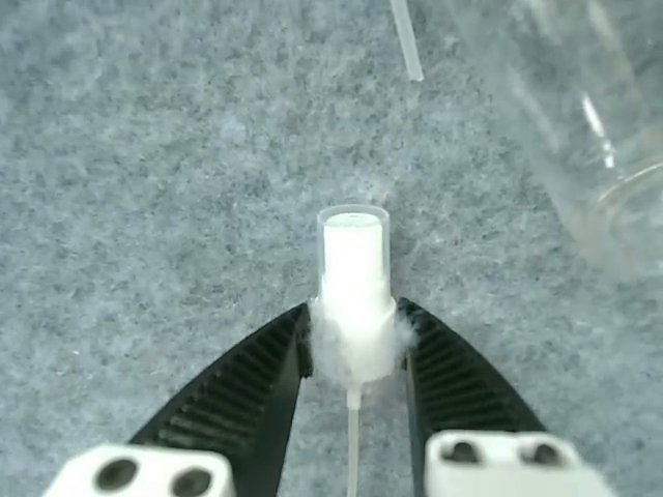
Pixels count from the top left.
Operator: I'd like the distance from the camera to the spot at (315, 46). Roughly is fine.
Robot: Approx. 106 mm.
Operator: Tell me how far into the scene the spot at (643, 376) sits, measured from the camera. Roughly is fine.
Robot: Approx. 138 mm.
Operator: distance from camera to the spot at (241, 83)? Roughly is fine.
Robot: Approx. 109 mm.
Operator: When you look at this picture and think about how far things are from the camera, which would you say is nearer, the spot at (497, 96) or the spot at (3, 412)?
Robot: The spot at (497, 96).
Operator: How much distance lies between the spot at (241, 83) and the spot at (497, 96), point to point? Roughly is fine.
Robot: Approx. 59 mm.
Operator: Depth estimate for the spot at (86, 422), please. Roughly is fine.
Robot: Approx. 154 mm.
